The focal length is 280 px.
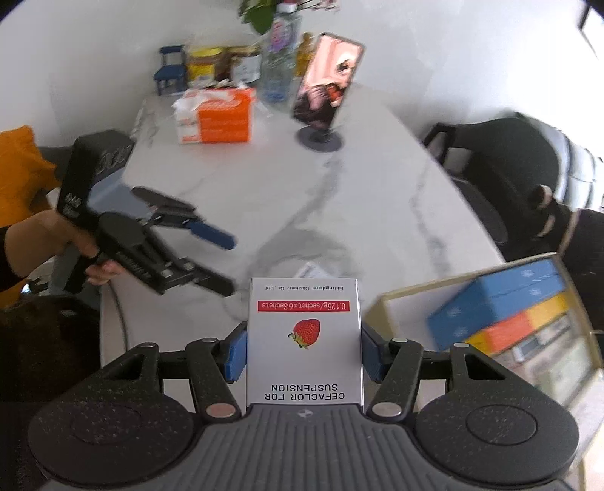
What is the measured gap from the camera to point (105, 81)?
0.47m

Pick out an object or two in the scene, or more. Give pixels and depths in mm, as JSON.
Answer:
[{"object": "open cardboard box", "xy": [381, 298], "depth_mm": 201}, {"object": "white strawberry-printed medicine carton", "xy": [304, 340], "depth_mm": 119}]

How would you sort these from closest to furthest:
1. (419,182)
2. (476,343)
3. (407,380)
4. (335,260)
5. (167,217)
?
(407,380) < (476,343) < (167,217) < (335,260) < (419,182)

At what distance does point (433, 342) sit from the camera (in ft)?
1.00

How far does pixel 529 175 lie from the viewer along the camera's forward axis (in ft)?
2.51

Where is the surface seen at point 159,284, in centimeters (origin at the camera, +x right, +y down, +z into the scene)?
(-10.6, 1.6, 18.7)

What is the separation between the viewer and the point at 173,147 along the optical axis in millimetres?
422

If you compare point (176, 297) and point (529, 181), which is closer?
point (176, 297)

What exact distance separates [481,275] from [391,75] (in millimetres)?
756

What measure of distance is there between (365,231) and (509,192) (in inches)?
36.02

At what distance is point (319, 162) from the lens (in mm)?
447

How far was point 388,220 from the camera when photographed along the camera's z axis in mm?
401

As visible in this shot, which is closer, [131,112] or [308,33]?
[308,33]

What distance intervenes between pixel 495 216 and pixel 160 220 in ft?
3.79

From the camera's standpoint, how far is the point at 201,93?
38.4cm

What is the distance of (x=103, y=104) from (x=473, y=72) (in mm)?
1183

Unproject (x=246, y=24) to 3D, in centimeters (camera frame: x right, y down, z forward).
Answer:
(-13.8, -55.7, 48.1)

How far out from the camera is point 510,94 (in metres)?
0.81
